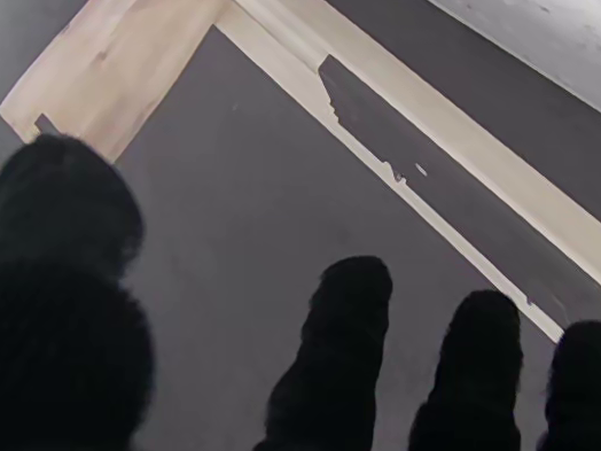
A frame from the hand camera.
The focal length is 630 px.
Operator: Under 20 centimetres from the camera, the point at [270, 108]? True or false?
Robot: false
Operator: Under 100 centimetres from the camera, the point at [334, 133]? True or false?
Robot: true
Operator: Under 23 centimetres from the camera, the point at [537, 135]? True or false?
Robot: false
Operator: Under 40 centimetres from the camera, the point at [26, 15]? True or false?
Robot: false
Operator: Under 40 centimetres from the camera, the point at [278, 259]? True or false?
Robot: false
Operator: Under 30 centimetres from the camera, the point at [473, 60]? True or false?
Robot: false
